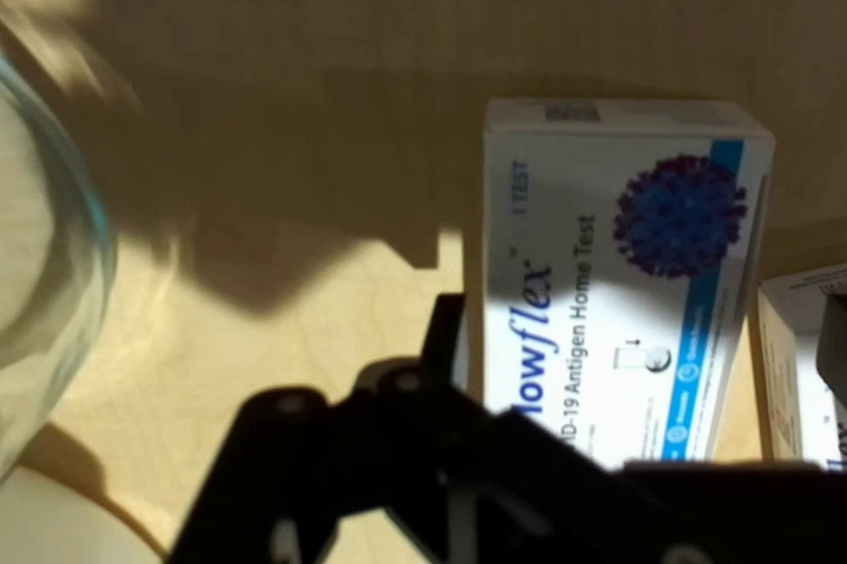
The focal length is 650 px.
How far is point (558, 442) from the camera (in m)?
0.092
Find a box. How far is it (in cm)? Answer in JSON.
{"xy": [627, 179], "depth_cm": 14.9}
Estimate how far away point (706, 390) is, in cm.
17.7
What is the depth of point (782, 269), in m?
0.196
